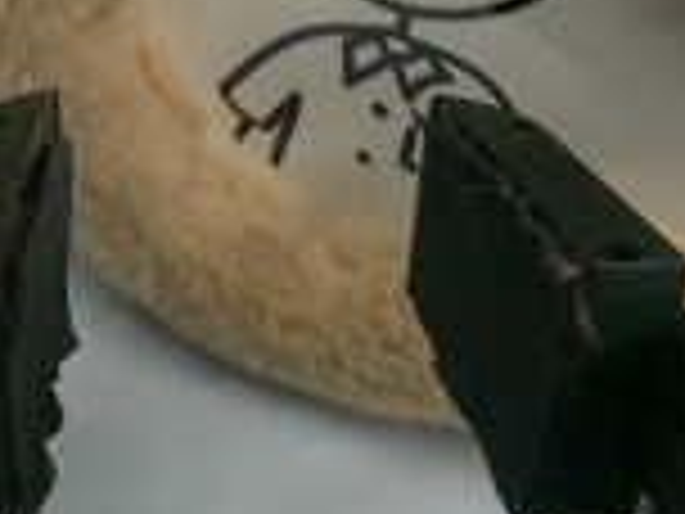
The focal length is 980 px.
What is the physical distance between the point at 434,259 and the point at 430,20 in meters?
0.05

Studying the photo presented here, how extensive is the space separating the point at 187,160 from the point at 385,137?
3.0cm

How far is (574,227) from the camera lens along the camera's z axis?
3.32 inches

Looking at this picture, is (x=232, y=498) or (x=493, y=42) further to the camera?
(x=232, y=498)

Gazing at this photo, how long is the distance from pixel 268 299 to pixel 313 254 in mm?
10

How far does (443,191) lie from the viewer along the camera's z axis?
10.2cm

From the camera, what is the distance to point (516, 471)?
89 millimetres

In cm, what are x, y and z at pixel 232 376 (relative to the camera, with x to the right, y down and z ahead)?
(-1.9, 2.0, 17.2)

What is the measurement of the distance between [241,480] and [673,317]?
97mm

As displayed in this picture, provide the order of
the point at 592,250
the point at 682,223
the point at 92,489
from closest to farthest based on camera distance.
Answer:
the point at 592,250
the point at 682,223
the point at 92,489

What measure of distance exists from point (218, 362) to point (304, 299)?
0.090ft

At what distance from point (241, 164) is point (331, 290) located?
0.02 metres

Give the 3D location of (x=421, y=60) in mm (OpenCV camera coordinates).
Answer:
(11, -28, 142)

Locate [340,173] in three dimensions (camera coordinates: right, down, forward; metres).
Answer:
(-0.001, -0.013, 0.155)

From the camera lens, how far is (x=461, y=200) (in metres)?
0.10

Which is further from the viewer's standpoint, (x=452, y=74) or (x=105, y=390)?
(x=105, y=390)

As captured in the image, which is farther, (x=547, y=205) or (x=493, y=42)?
(x=493, y=42)

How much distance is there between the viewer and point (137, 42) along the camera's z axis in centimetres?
14.2

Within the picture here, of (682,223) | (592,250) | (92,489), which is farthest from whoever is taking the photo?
(92,489)

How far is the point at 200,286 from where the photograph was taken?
15.4 centimetres

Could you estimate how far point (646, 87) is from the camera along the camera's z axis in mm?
139

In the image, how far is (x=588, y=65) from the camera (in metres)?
0.14

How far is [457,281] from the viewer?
0.10 meters
